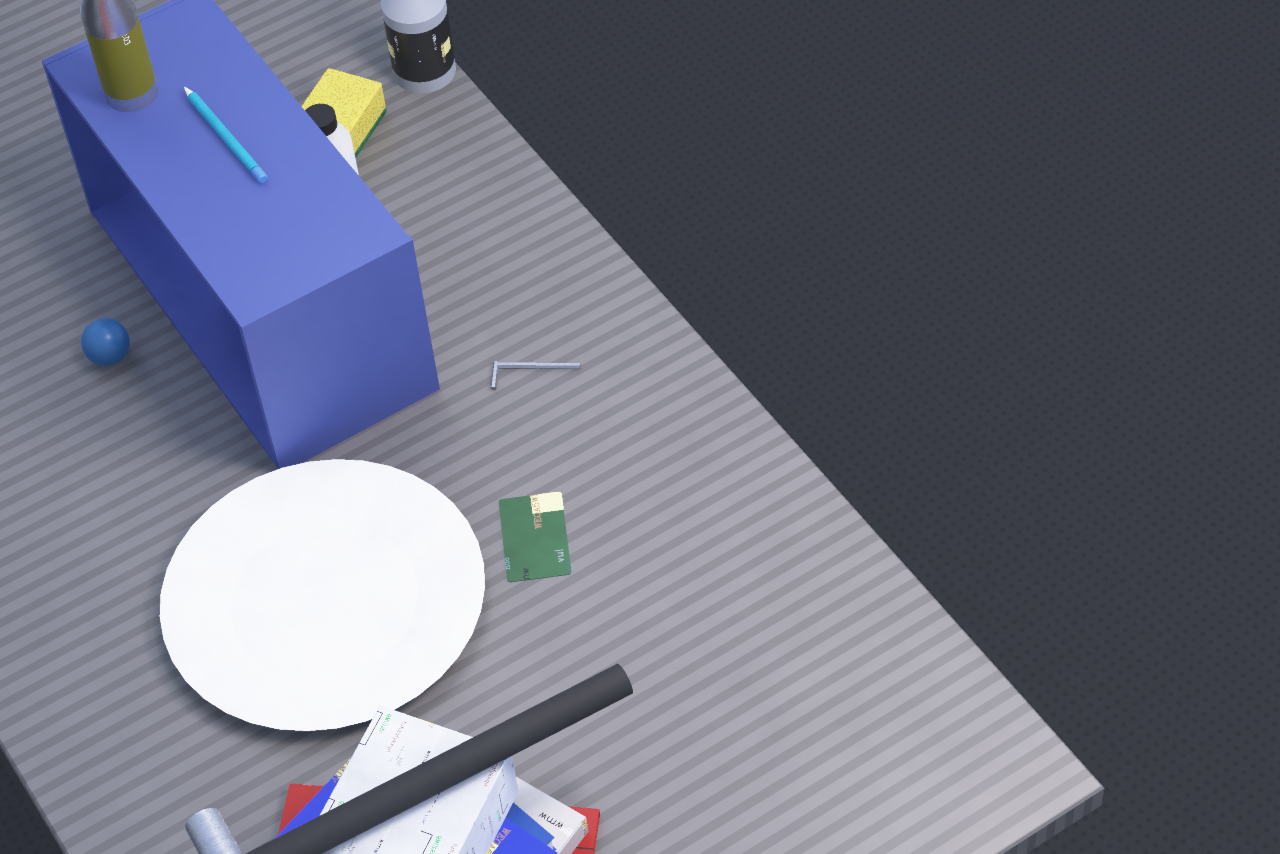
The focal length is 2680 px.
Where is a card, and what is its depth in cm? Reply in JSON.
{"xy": [534, 537], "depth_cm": 225.0}
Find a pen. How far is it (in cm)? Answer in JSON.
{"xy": [226, 136], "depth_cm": 226.8}
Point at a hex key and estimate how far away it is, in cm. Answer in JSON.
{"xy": [527, 366], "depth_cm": 235.9}
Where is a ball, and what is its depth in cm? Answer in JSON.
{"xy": [105, 342], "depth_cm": 235.8}
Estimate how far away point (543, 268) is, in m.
2.433
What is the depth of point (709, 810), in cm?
208.3
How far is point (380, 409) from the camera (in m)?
2.324
